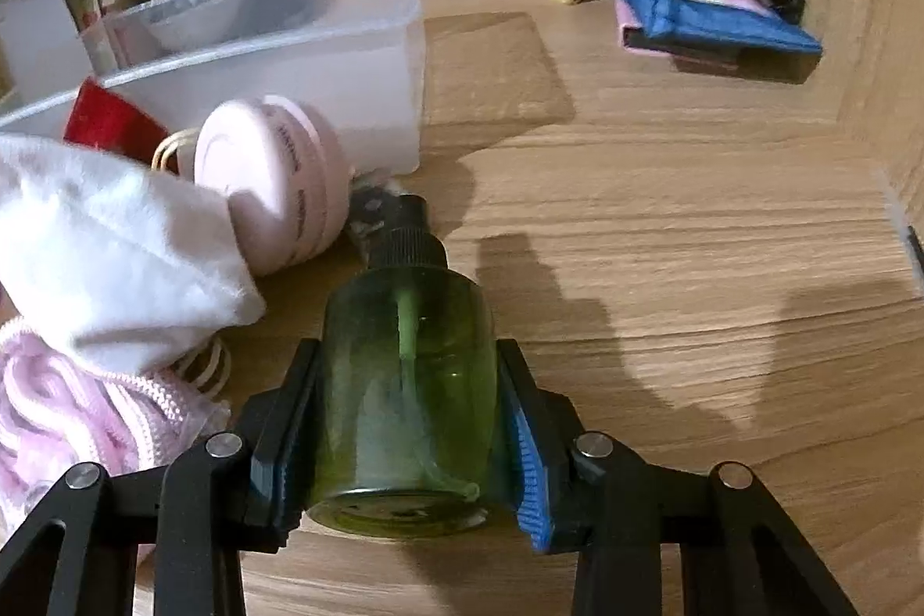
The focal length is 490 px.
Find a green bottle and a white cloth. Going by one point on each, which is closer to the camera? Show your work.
Green bottle: at (410, 387), depth: about 8.3 cm
White cloth: at (123, 263), depth: about 10.5 cm
Depths: 8.3 < 10.5
Answer: green bottle
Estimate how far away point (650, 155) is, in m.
0.198
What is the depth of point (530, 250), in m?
0.171
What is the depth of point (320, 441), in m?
0.083
